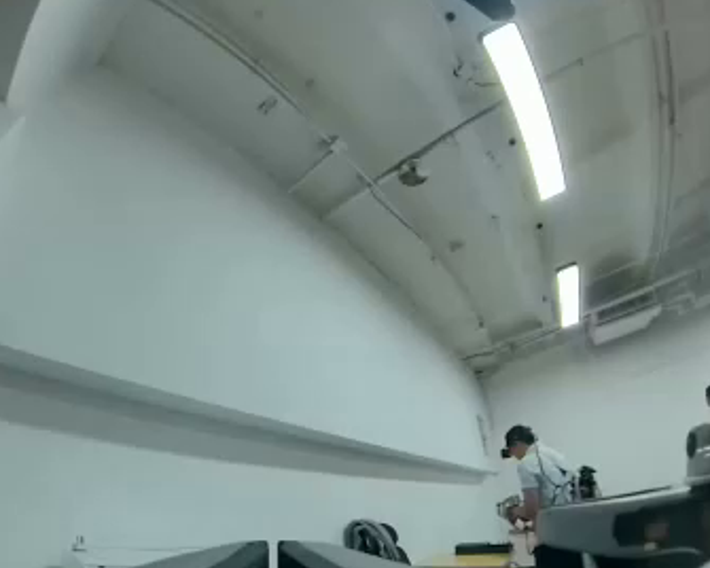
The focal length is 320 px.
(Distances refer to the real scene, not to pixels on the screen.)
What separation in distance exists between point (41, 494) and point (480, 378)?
5.913m

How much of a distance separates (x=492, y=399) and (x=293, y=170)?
15.640 ft

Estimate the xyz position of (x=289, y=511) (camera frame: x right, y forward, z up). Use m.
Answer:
(-0.237, 1.098, -0.952)

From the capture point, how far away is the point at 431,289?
11.304ft

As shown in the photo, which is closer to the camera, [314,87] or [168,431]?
[168,431]

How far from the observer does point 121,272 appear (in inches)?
33.52

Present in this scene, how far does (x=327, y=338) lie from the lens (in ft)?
5.604

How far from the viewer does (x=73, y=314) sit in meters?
0.646

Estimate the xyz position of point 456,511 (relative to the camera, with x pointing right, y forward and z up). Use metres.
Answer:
(1.170, 2.749, -2.197)

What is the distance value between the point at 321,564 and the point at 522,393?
572.3 centimetres

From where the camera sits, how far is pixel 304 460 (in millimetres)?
1328

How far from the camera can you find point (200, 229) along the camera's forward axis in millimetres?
1279

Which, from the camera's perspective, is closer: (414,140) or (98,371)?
(98,371)

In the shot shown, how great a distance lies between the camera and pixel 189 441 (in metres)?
0.896

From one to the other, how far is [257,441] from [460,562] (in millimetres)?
1751

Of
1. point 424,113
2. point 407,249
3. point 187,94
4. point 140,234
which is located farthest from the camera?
point 407,249

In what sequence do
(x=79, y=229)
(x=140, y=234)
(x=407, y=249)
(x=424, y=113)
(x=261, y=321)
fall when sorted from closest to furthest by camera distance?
(x=79, y=229) → (x=140, y=234) → (x=261, y=321) → (x=424, y=113) → (x=407, y=249)

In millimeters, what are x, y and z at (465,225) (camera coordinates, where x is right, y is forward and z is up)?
(970, 2966, 528)

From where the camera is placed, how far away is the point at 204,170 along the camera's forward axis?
154.8 centimetres

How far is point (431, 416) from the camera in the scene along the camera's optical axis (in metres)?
2.578

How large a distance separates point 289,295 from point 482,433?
3913mm

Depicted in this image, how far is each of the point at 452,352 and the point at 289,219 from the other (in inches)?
124.26

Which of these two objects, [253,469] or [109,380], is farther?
[253,469]
